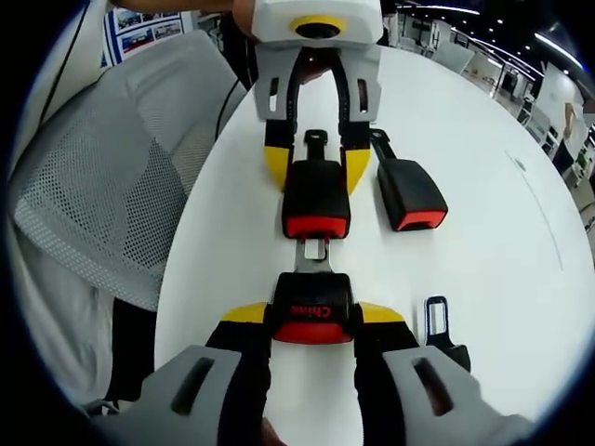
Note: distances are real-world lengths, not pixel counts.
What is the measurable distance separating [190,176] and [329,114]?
0.222 meters

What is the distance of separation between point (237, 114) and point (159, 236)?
238 millimetres

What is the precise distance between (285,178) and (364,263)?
9.6 centimetres

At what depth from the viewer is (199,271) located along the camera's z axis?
0.490 ft

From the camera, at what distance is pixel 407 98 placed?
30.6cm

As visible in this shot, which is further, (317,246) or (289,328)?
(317,246)

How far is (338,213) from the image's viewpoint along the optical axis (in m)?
0.141

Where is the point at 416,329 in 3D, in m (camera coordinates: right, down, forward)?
(0.088, 0.082, 0.118)

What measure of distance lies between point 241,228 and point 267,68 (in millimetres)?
137

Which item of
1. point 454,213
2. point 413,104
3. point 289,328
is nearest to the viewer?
point 289,328

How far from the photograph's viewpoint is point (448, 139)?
235mm

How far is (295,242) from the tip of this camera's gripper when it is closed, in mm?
61

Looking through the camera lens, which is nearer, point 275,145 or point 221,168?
point 275,145

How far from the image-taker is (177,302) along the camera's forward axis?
0.437ft

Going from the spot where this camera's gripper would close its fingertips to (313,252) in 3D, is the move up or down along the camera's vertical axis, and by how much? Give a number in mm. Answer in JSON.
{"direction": "up", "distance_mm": 39}

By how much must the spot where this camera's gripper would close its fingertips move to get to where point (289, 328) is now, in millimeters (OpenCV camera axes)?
(-12, 0, -20)

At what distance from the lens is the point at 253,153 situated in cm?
23.0

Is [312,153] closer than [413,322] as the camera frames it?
No

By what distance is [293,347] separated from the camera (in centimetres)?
11.8

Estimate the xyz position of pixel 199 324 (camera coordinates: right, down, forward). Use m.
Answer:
(-0.081, 0.080, 0.125)

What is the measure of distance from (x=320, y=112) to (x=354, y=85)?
170mm

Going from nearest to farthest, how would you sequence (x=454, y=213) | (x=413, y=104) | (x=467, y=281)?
(x=467, y=281) → (x=454, y=213) → (x=413, y=104)

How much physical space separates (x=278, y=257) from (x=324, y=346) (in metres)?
0.078

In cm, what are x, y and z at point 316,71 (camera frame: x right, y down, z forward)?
(1.2, -13.3, 13.4)

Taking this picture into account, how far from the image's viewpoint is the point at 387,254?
0.156 metres

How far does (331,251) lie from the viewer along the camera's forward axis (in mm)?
158

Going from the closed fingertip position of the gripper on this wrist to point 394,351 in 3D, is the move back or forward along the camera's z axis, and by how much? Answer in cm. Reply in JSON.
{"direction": "back", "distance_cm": 6.8}
